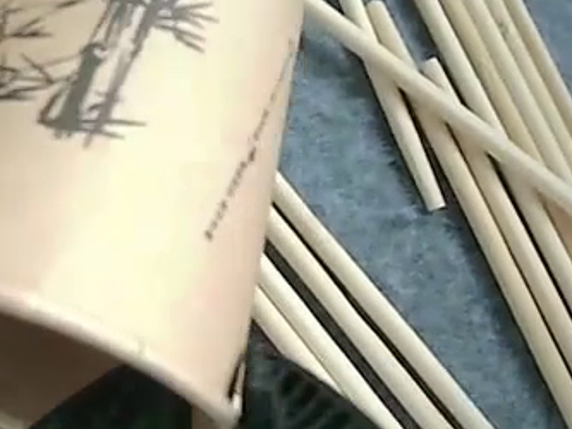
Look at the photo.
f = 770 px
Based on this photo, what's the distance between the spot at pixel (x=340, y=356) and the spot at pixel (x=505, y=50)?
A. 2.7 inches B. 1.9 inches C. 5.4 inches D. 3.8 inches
D
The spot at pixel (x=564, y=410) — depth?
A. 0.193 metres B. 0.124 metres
A
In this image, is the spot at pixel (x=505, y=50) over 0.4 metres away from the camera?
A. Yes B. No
B
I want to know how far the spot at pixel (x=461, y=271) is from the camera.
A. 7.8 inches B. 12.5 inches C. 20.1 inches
A
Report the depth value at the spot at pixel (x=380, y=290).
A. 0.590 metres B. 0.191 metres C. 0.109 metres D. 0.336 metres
B
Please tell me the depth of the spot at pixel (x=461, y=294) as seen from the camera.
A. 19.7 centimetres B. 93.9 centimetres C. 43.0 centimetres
A
